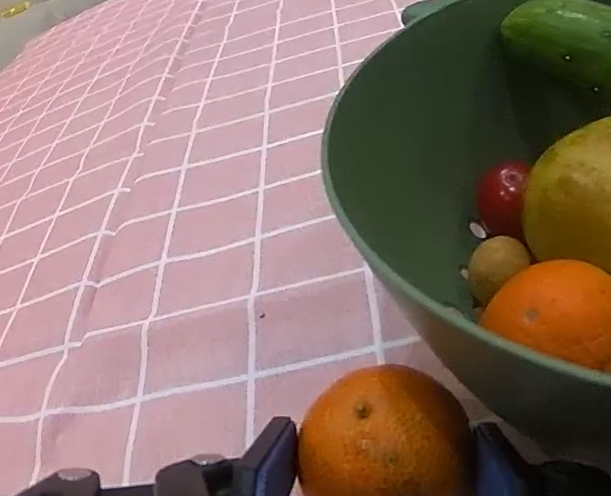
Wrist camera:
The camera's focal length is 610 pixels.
Pixel [483, 220] — depth? Tell me briefly.
The depth is 212 millimeters.
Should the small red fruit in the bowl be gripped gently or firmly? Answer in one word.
Gently
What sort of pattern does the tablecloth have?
White grid lines on pink
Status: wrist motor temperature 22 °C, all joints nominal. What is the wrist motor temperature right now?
22 °C
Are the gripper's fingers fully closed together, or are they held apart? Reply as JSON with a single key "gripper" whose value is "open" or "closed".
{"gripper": "open"}
